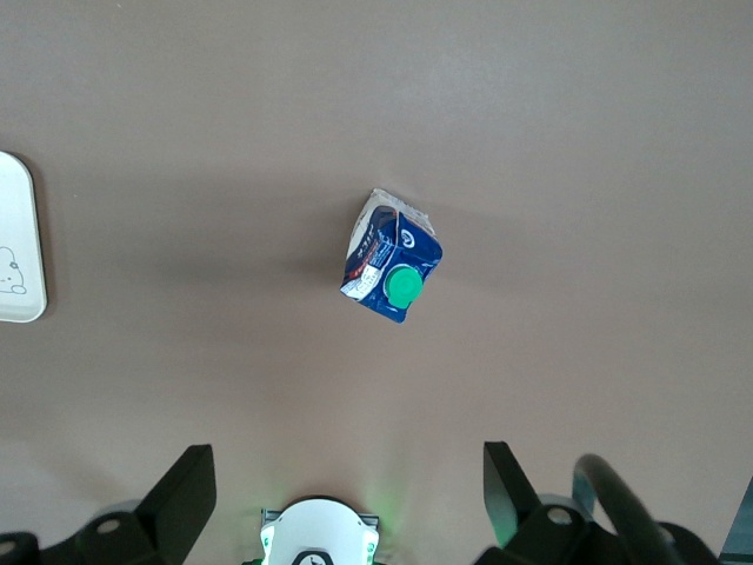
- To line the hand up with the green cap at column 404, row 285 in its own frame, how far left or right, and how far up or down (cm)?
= 3.4 to the right, then 3.3 up
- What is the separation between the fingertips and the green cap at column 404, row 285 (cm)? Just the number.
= 23.2
